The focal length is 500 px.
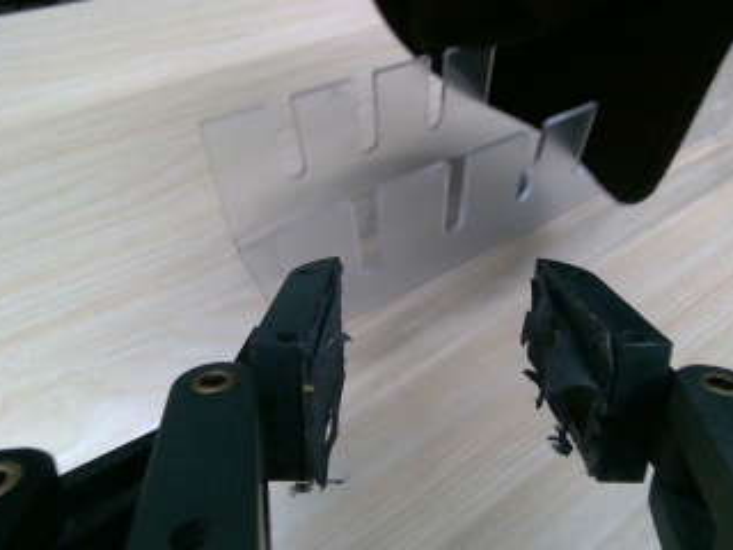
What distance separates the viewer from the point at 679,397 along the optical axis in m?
0.07

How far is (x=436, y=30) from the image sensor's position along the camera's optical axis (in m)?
0.20

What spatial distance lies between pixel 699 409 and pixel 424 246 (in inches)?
5.76

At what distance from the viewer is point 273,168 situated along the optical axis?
0.21 meters

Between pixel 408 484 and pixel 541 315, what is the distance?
0.314 ft

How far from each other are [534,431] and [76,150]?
0.28 metres

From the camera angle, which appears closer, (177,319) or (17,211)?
(177,319)

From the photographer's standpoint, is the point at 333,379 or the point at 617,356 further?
the point at 333,379

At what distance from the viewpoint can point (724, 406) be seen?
0.202ft

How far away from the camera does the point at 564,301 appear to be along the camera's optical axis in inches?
3.65

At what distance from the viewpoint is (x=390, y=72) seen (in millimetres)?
214

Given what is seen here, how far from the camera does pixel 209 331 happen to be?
21.1cm

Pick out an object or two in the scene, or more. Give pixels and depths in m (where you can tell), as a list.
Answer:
- cap (598, 79): 0.191 m
- rack (369, 182)

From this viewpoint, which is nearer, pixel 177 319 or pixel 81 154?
pixel 177 319

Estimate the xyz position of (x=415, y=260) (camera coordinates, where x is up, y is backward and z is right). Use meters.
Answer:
(0.006, -0.207, 0.021)

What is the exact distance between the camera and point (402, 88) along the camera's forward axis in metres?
0.22

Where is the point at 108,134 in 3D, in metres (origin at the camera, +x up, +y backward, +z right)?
(0.081, -0.296, -0.148)

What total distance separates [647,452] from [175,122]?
30.2 centimetres
